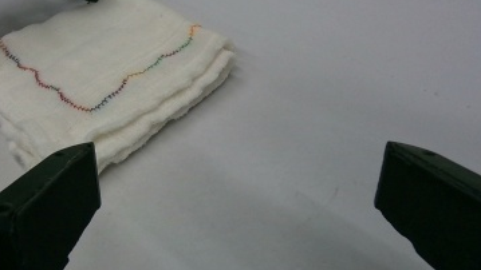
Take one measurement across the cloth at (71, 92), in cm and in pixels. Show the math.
True size ≈ 13.4 cm
Edges: (6, 136), (183, 18)
Size in pixels = √((183 - 6)² + (136 - 18)²) = 213 px
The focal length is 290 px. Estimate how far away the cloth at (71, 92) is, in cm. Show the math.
Distance from the camera = focal length × true size / size in pixels = 290 × 13.4 / 213 = 18.2 cm
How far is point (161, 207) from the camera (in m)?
0.139
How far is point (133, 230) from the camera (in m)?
0.135
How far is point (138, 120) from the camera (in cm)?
15.5
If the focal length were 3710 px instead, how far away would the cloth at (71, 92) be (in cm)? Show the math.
Distance from the camera = focal length × true size / size in pixels = 3710 × 13.4 / 213 = 233.4 cm
